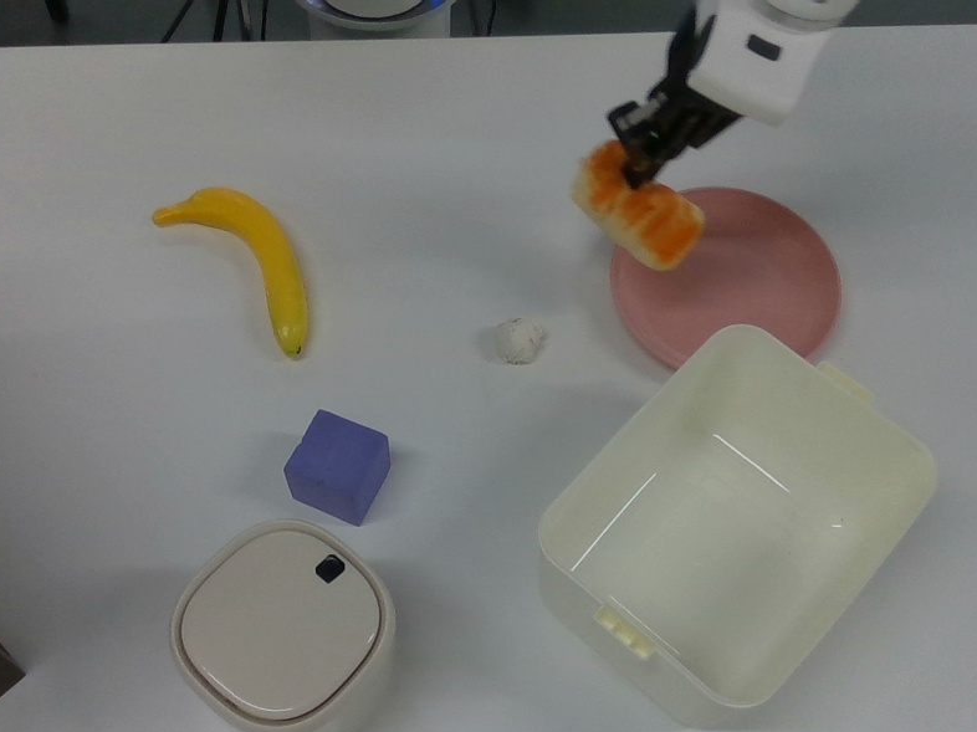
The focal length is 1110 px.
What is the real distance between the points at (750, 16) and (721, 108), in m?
0.088
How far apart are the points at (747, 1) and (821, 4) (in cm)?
4.2
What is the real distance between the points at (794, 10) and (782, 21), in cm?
0.9
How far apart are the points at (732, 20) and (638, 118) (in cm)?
12.1
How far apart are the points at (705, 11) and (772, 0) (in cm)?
4.5
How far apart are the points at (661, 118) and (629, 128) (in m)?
0.023
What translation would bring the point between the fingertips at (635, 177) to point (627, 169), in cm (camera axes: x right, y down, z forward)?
-0.9, -0.2, -1.5
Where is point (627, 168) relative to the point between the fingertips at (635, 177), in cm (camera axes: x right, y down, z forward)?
-0.9, -0.3, -1.7
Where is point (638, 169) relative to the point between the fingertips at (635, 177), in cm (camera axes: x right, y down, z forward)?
-0.3, 0.1, -2.9
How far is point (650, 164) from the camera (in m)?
0.830
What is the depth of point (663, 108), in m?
0.756
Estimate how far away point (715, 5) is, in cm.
66.4
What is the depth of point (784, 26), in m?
0.657
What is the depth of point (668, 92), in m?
0.750
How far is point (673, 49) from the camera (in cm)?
73.7
